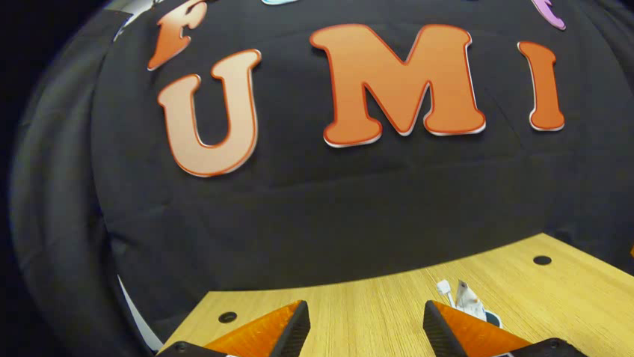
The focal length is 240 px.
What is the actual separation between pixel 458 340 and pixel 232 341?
0.107m

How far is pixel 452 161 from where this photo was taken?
0.453 m

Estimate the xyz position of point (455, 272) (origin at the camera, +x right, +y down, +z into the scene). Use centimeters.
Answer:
(34.7, 27.1, 48.9)

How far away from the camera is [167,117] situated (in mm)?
475

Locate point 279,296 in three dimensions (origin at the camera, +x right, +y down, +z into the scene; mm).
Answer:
(-114, 353, 568)

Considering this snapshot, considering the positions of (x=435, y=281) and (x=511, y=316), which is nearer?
(x=511, y=316)

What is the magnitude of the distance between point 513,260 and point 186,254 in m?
0.892

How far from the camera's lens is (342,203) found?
1.600ft

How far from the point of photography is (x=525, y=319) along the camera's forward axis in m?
0.255

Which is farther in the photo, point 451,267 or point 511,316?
point 451,267

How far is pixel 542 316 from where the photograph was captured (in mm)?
233

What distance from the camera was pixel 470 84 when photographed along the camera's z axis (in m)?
0.407

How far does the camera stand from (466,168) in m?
0.456

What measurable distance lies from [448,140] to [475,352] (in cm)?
47.5

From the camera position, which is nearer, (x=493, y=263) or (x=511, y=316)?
(x=511, y=316)

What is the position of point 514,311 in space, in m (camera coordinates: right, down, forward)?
(0.400, 0.312, 0.293)

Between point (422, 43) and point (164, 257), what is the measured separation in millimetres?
879

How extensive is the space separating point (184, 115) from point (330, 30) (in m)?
0.372

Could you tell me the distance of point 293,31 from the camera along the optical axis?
416mm

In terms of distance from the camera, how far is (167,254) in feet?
1.809

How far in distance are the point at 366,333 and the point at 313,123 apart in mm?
502
